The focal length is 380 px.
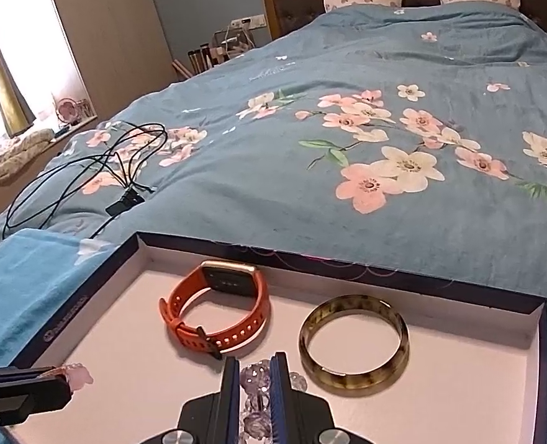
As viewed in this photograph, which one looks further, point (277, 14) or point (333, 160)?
point (277, 14)

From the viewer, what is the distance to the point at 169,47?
2660 mm

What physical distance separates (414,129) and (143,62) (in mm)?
2452

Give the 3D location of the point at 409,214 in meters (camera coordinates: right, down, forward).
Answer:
(0.147, -0.010, 0.396)

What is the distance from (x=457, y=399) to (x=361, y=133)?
16.97 inches

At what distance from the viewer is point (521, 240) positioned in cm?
33.3

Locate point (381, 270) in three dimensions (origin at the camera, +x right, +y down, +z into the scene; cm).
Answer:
(6.2, 2.6, 21.2)

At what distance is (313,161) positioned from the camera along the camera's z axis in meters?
0.489

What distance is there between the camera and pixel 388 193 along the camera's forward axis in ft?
1.396

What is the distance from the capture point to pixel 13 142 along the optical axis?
6.181ft

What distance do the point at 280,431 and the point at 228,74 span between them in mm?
1312

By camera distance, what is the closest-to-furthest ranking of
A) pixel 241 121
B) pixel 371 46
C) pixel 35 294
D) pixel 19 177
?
pixel 35 294, pixel 241 121, pixel 371 46, pixel 19 177

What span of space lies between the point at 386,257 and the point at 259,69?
3.374 feet

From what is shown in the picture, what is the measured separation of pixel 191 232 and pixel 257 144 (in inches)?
7.10

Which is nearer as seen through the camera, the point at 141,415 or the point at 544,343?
the point at 544,343

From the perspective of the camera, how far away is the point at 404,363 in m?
0.186

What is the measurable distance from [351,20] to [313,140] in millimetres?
1387

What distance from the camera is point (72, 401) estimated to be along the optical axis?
0.202 metres

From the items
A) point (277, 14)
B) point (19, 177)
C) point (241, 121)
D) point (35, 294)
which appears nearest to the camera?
point (35, 294)

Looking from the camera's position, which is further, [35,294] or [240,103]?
[240,103]

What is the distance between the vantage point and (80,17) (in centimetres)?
197.4

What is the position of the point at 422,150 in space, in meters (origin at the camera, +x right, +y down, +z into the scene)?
(0.206, -0.103, 0.496)

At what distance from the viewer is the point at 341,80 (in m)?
0.780
